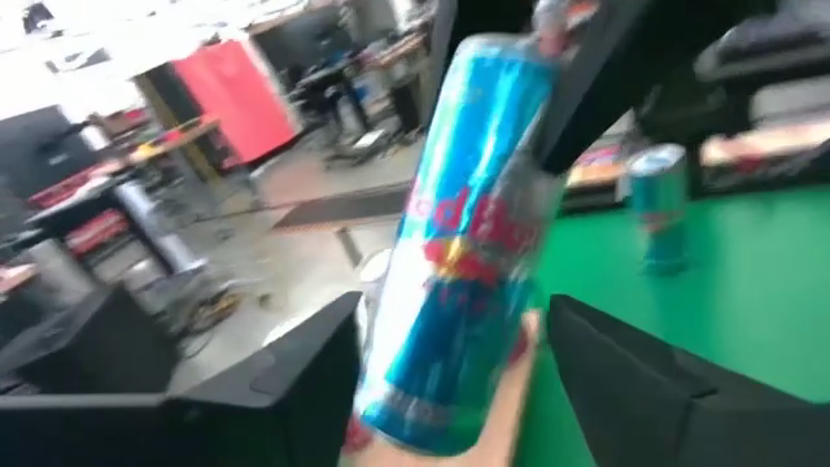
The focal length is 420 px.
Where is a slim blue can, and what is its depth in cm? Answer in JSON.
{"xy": [658, 164], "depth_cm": 42.6}
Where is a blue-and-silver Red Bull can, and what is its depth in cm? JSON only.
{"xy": [483, 199], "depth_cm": 12.5}
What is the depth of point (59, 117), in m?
2.663
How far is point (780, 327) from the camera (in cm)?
37.4
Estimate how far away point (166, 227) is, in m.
3.113
